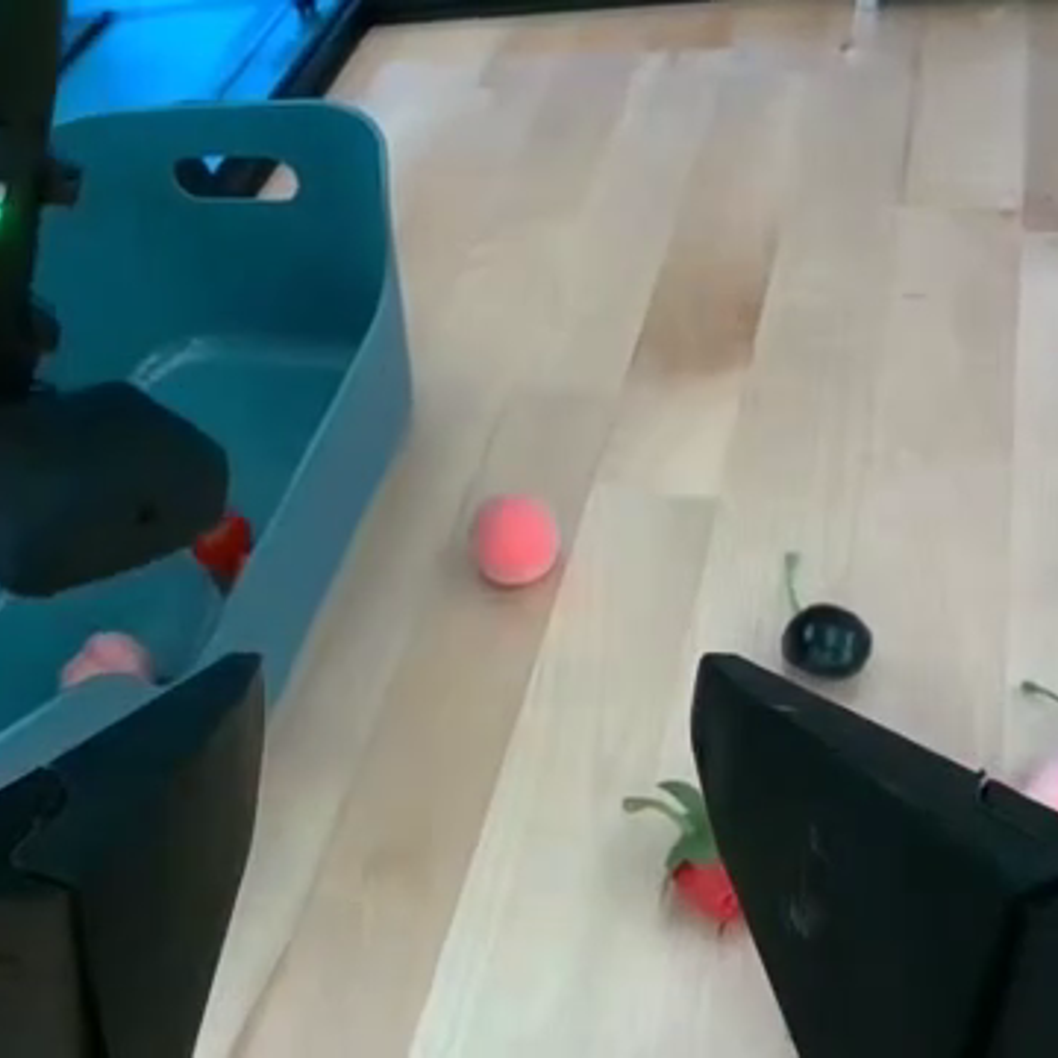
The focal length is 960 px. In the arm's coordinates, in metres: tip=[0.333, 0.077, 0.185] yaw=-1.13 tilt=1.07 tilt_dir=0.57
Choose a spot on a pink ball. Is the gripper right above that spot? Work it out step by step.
Pink ball: at (512, 533)
Spot straight below the gripper: below the image
Gap right in the image ≈ -0.008 m
Gap up in the image ≈ 0.165 m
Image right, in the arm's axes = (cos(yaw), sin(yaw)) = (cos(-1.13), sin(-1.13)) = (0.427, -0.904)
Image up, in the arm's axes = (-sin(yaw), cos(yaw)) = (0.904, 0.427)
Move = gap right * image right + gap up * image up = -0.008 * (0.427, -0.904) + 0.165 * (0.904, 0.427) = (0.146, 0.078) m
Target = tip + move = (0.333, 0.077) + (0.146, 0.078) = (0.479, 0.155) m
Distance to move = sqrt(0.146^2 + 0.078^2) = 0.166 m
Lined up (within 0.02 m)? 0.166 >= 0.02, so no
